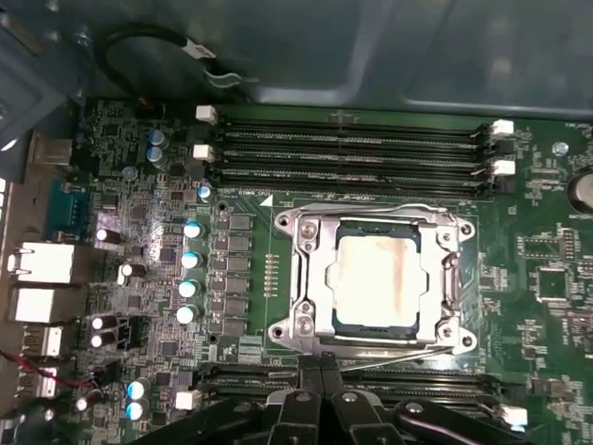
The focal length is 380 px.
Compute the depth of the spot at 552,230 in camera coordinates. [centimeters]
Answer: Estimated at 19.3 centimeters.
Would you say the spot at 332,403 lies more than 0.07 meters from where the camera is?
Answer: Yes.
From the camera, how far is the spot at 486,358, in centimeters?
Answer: 18.4 centimeters, roughly.
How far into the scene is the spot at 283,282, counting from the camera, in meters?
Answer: I'd say 0.187 meters.
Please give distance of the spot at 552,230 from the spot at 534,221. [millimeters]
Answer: About 10 millimeters, straight-line.
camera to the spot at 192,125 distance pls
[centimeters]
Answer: It's roughly 19.8 centimeters from the lens.
